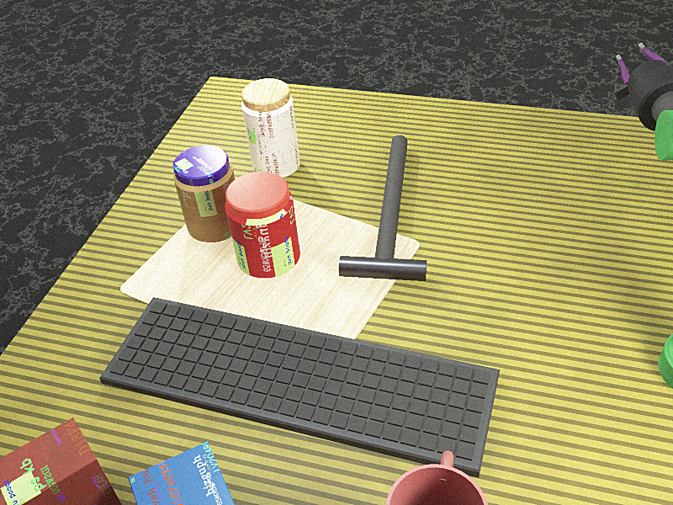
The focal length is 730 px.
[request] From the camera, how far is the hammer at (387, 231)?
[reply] 96.2 cm
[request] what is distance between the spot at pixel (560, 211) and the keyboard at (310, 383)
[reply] 44.4 cm
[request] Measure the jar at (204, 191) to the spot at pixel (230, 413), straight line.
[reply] 29.5 cm
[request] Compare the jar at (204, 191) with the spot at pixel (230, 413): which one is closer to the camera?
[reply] The spot at pixel (230, 413)
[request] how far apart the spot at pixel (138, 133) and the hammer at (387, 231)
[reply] 178.1 cm
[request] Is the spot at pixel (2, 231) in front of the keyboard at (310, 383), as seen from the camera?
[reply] No
